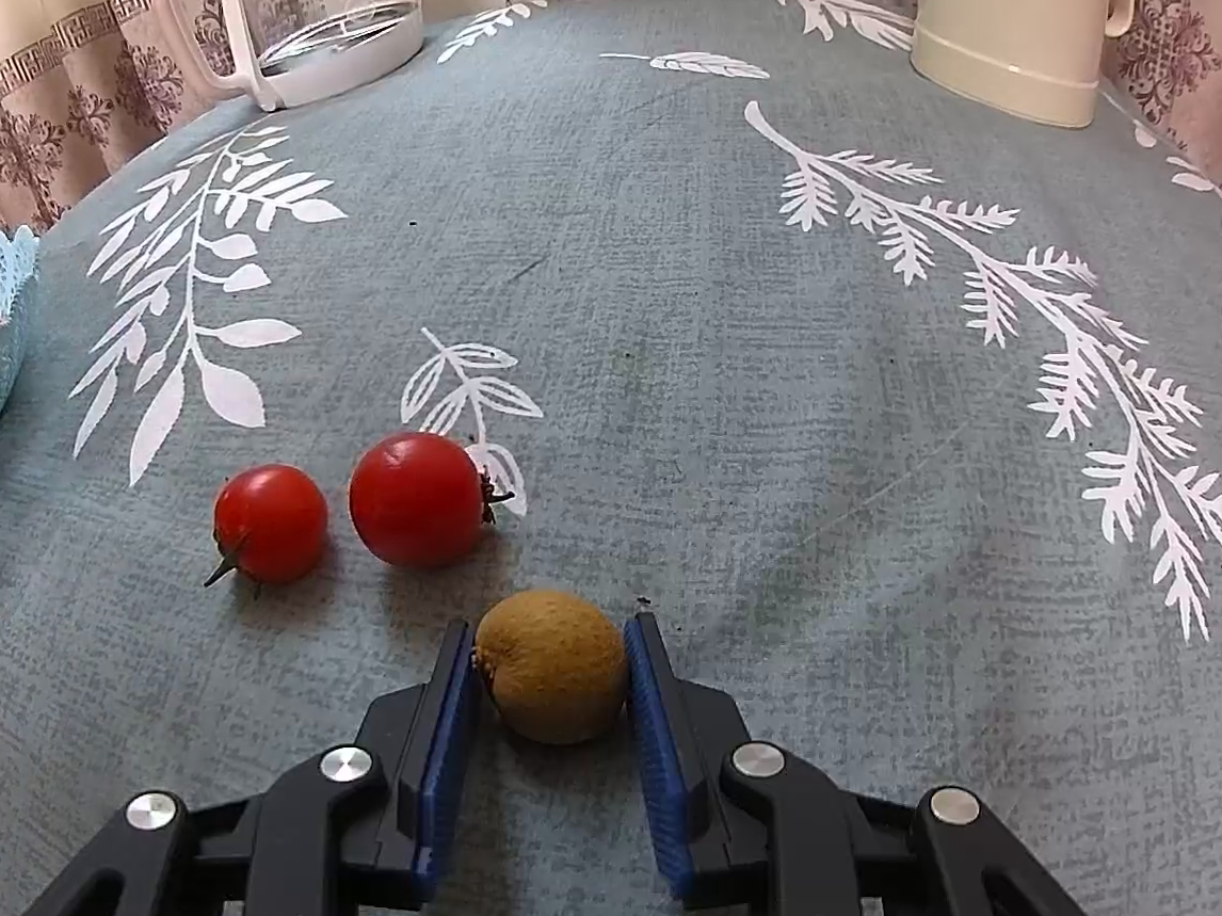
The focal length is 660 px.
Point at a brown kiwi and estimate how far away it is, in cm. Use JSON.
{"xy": [552, 674], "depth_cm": 10.4}
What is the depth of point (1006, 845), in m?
0.053
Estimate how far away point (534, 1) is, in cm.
46.6
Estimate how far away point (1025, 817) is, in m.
0.085
